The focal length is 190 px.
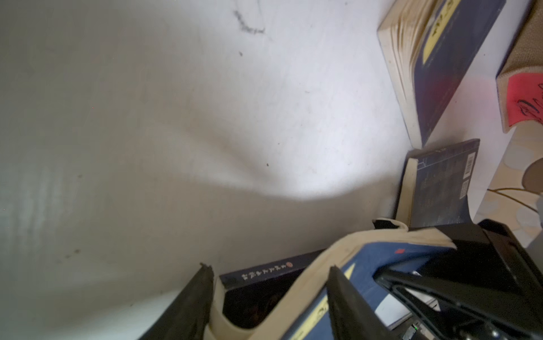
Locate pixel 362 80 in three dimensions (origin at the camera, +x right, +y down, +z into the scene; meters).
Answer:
(0.063, -0.057, 0.130)

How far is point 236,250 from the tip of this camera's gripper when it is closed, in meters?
0.026

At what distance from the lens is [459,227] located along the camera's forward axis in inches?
7.07

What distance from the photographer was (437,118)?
0.193 metres

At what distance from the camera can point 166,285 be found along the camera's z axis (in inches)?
3.67

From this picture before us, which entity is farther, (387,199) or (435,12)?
(387,199)

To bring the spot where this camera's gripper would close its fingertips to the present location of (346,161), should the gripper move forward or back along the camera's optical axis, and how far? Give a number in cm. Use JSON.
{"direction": "forward", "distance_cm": 4.8}

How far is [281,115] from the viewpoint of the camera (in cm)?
10.2

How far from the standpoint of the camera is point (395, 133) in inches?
6.80

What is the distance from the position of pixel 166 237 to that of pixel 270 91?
82 millimetres

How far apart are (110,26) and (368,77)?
0.463ft

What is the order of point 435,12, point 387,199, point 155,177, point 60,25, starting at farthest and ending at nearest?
point 387,199
point 435,12
point 155,177
point 60,25

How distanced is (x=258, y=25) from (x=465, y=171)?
342 millimetres

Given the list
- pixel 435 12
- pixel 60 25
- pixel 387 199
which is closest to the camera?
pixel 60 25

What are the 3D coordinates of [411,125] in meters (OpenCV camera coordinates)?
(0.129, -0.038, 0.175)

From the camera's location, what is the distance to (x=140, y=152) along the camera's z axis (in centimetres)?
7.3

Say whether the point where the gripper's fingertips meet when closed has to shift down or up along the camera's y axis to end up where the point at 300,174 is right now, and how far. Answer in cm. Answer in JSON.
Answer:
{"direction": "up", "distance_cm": 4.7}

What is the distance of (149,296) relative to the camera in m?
0.090

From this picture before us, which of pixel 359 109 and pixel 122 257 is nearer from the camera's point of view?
pixel 122 257

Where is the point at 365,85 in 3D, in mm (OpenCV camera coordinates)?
(66, -55, 133)

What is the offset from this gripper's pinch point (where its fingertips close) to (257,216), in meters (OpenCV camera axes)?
(-0.008, -0.024, 0.017)

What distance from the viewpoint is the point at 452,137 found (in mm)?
260

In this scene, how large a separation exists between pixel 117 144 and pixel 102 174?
0.012 meters

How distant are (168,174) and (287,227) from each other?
0.081m

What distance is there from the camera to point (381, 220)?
0.190 meters

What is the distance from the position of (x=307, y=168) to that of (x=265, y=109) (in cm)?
4.7

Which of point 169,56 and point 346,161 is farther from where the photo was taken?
point 346,161
